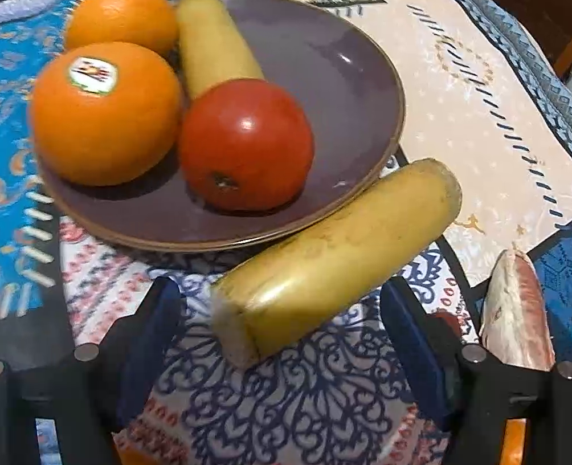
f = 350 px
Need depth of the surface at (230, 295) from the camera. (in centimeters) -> Approx. 10.9 cm
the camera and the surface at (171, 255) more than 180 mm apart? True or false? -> False
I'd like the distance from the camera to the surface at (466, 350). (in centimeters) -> Approx. 7.4 cm
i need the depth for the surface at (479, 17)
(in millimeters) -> Approx. 254 mm
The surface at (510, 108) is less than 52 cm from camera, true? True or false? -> True
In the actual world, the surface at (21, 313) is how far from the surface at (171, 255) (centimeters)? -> Approx. 7.2 cm
